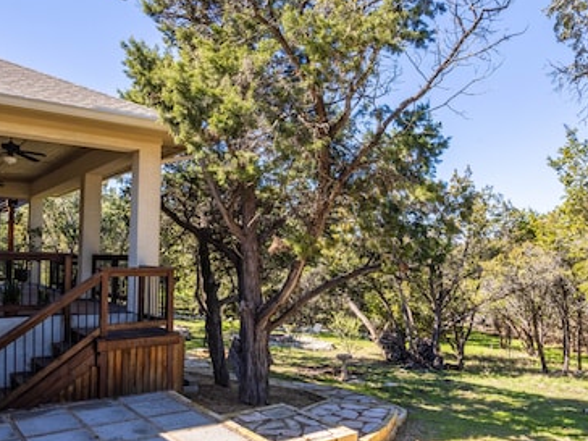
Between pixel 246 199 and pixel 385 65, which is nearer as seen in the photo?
pixel 385 65

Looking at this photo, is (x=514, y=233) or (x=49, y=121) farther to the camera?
(x=514, y=233)

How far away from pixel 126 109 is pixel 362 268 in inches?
181

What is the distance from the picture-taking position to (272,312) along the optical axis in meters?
7.93

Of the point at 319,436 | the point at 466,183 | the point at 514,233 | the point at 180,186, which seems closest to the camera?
the point at 319,436

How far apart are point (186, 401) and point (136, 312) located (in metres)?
1.97

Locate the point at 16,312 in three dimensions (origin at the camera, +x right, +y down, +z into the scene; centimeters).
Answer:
(-387, 129, 628)

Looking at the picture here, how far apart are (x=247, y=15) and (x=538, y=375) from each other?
1418 centimetres

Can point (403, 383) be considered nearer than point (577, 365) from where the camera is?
Yes

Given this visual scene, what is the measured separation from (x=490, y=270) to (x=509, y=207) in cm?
222

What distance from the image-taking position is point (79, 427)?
4.63 metres

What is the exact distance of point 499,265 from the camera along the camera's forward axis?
15451mm

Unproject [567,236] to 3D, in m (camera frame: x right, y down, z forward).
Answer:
(8.54, 0.55, 14.82)

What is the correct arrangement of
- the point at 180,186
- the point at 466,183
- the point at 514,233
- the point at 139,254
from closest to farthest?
the point at 139,254 < the point at 180,186 < the point at 466,183 < the point at 514,233

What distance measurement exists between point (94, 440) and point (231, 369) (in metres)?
6.90

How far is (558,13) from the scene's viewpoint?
626 centimetres

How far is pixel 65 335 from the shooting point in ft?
21.5

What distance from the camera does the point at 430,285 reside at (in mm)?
15229

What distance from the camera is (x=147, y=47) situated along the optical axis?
875 centimetres

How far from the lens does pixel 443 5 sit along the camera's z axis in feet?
22.5

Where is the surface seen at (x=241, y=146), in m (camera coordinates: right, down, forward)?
(-0.75, -1.03, 6.61)

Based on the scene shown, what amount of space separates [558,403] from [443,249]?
588 cm

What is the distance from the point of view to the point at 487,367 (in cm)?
1633
